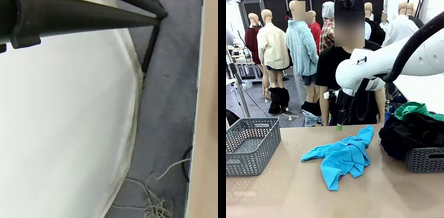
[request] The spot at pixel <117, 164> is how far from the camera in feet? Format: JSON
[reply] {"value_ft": 4.1}
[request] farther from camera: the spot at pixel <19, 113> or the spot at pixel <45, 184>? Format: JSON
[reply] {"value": "spot at pixel <45, 184>"}
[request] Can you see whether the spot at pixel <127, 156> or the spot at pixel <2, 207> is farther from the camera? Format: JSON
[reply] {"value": "spot at pixel <127, 156>"}
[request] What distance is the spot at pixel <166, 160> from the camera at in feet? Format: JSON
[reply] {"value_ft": 4.3}
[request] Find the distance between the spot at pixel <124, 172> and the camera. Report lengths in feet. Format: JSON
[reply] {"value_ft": 4.3}
